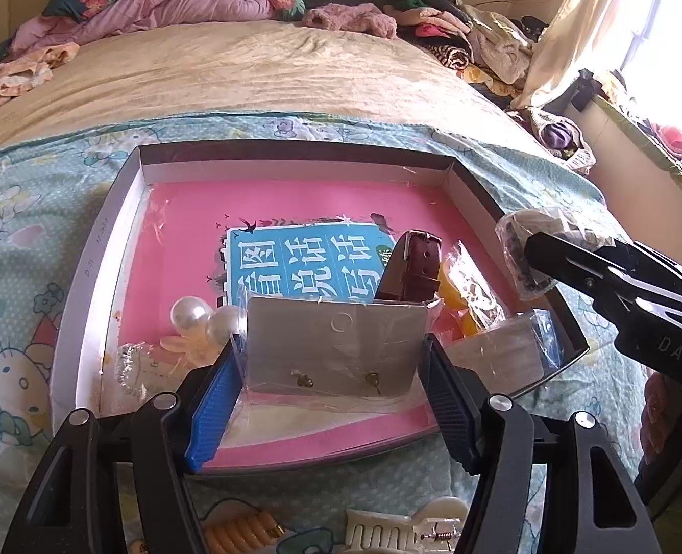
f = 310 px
shallow box position in the image ... <92, 265>
pixel of the blue booklet ... <301, 260>
measured distance the spot at <431, 43> to the spot at <243, 447> (cm) ... 171
